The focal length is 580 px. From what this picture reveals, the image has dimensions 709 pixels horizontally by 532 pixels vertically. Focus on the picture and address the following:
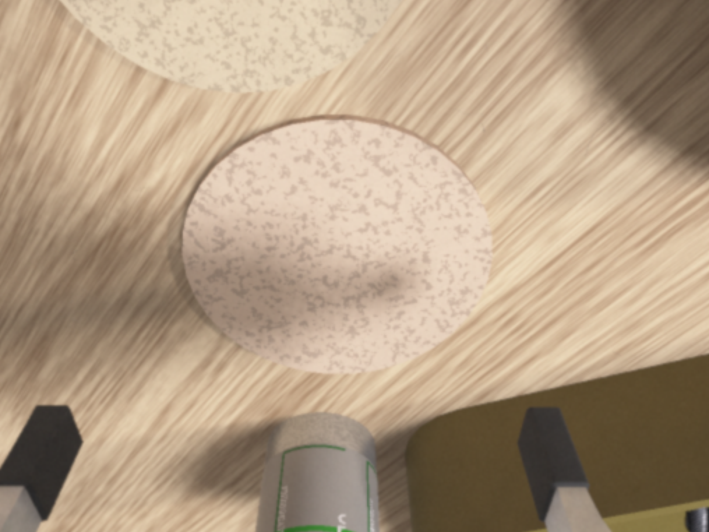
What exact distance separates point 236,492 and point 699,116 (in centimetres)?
23.4

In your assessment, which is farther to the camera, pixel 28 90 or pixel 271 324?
pixel 271 324

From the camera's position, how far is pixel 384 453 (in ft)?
0.817

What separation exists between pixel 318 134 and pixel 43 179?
8.4cm

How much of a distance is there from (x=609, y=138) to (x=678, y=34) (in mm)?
31

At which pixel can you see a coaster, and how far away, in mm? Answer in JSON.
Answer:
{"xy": [337, 245], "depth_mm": 181}

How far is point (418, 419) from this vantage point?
0.236 meters

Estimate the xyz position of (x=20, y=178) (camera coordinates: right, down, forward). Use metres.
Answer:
(-0.099, -0.026, 0.171)

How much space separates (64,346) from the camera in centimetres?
21.1

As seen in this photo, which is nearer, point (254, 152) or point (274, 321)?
point (254, 152)

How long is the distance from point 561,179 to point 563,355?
7.5 cm

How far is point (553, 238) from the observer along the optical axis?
0.185 m

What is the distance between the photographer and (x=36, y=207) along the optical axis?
17.7 cm

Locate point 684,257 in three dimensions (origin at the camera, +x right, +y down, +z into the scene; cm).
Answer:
(10.9, -0.3, 18.9)

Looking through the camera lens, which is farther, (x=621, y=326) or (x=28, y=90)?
(x=621, y=326)

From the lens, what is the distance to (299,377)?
0.221 meters

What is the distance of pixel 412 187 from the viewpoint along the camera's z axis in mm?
169

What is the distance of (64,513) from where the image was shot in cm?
27.4
